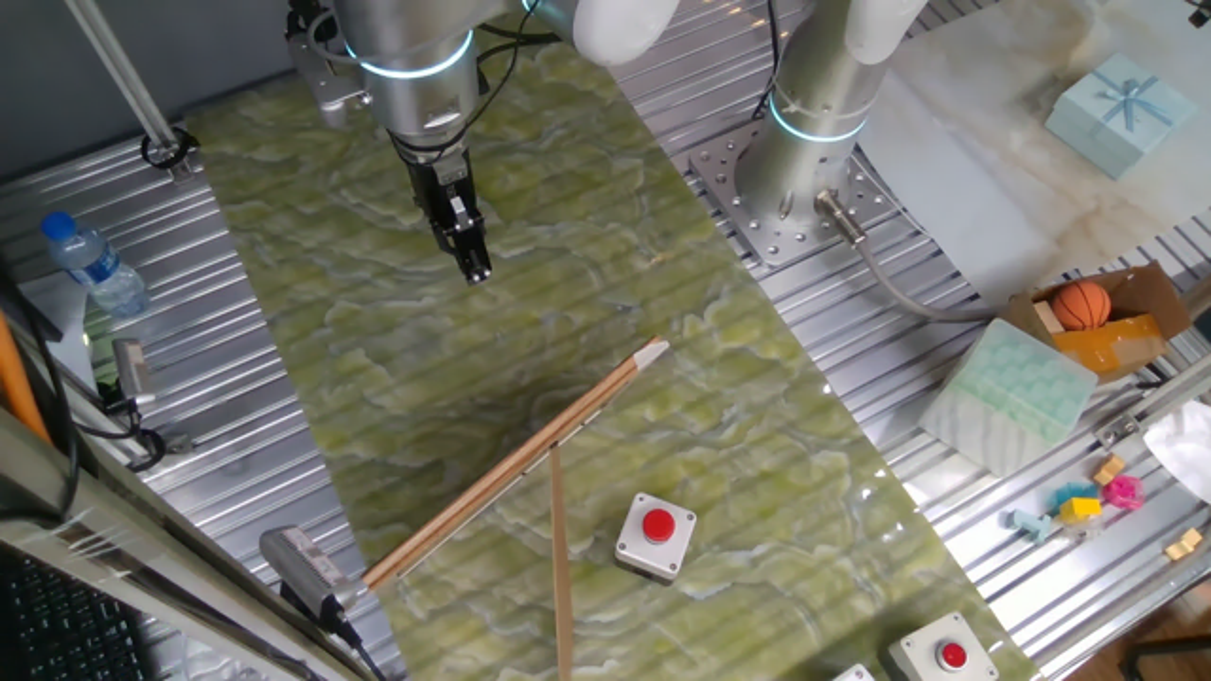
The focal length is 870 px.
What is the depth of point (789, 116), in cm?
107.3
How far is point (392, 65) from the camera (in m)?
0.667
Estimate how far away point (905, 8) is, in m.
0.912
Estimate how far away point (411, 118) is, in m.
0.720
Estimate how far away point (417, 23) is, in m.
0.635
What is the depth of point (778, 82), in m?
1.069
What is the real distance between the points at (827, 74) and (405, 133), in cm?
50.9
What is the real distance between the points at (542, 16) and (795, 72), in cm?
46.4
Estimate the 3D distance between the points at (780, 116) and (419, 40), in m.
0.570
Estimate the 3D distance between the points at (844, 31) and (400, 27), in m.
0.512
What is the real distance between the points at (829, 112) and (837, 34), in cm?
11.4
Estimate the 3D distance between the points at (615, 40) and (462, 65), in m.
0.148
